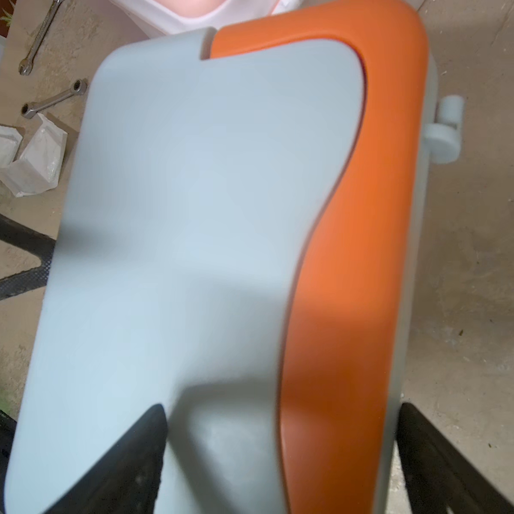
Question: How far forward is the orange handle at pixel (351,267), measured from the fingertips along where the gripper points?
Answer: 8 millimeters

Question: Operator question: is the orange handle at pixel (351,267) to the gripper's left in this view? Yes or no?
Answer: no

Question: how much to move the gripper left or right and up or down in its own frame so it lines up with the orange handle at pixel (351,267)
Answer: 19 millimeters right; 50 millimeters up

